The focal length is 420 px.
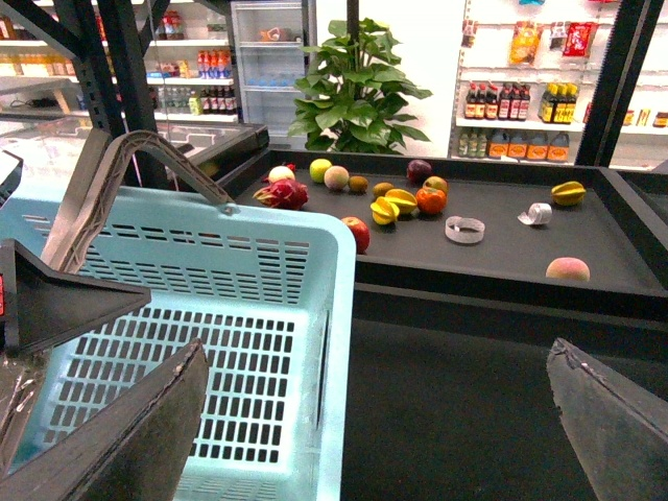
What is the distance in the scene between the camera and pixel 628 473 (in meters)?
0.074

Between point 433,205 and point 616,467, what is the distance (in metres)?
1.135

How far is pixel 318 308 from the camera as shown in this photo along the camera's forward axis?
1.630ft

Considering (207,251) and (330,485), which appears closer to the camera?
(330,485)

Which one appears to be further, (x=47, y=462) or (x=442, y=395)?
(x=442, y=395)

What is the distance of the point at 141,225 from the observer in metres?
0.425

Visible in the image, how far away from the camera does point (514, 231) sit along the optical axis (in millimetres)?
1094

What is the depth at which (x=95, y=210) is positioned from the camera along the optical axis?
0.293 m

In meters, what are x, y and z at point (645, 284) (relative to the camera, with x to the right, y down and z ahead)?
(0.664, 0.061, 0.878)

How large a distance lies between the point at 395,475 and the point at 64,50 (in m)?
0.824

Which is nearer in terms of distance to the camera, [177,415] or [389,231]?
[177,415]

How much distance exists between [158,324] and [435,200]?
0.869m

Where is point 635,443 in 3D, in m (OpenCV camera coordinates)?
(0.053, 0.033, 0.072)

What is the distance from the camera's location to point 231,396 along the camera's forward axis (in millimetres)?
488

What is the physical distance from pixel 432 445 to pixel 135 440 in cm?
57.0

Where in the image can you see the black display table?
[501, 261]

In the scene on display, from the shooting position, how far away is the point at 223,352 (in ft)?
1.698

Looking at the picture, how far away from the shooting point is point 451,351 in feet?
2.333
